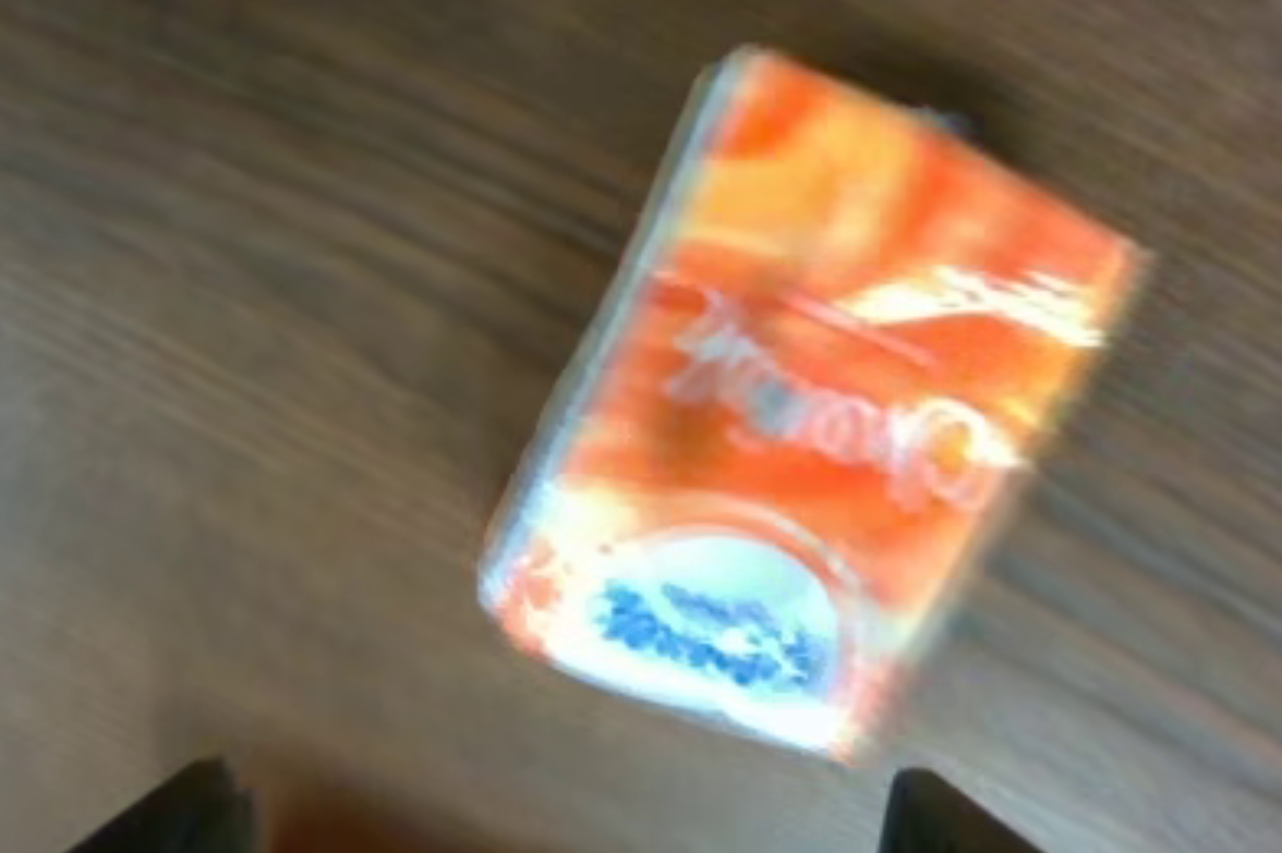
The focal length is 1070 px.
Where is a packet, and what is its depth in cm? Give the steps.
Position in the image: (868, 302)
Edges: (672, 703), (942, 129)
Apparent size = √((942 − 672)² + (703 − 129)²) = 634 px
True size ≈ 7.0 cm
Depth = focal length × true size / apparent size = 1070 × 7.0 / 634 = 11.8 cm
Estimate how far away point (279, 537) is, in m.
0.16
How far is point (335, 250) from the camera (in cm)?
15.0
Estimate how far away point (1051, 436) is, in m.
0.15
